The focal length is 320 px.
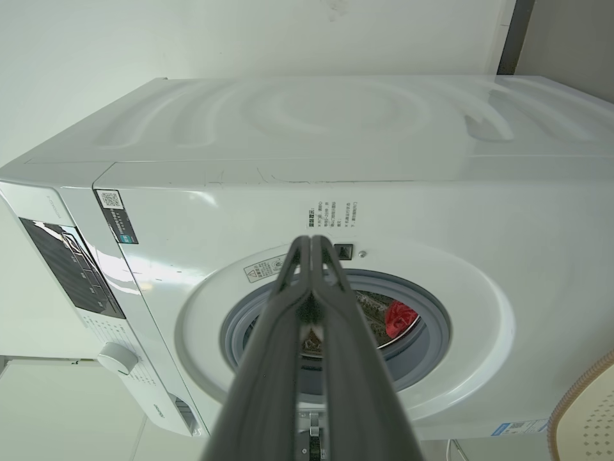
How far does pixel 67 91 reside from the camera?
32.61 inches

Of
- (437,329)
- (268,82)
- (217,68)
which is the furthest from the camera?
(217,68)

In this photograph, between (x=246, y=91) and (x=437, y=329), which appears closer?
(x=437, y=329)

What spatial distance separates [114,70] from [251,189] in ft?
2.538

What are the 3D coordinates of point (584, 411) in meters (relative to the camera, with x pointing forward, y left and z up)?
(0.454, -0.418, -0.273)

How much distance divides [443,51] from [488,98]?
307 millimetres

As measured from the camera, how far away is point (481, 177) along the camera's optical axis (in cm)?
30.1

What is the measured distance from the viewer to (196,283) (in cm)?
37.5

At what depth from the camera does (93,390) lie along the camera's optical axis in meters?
1.353

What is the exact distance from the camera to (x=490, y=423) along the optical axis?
62.3 cm

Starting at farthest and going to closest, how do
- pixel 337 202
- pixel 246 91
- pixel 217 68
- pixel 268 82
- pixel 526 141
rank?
pixel 217 68 > pixel 268 82 > pixel 246 91 > pixel 526 141 > pixel 337 202

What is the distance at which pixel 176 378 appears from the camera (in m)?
0.518

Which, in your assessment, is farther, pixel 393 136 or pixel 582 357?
pixel 582 357

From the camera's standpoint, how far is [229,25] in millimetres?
742

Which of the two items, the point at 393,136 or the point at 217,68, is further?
the point at 217,68

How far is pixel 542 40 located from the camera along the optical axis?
682 millimetres

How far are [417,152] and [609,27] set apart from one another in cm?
51.8

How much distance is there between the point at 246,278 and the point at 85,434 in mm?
1376

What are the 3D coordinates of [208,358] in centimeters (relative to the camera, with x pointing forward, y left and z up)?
(50.5, 15.9, -20.5)

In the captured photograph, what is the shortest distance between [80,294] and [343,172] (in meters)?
0.378

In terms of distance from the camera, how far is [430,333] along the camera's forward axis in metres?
0.465

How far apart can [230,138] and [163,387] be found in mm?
444

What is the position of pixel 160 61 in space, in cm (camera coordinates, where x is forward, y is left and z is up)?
(78.9, 37.7, 43.5)
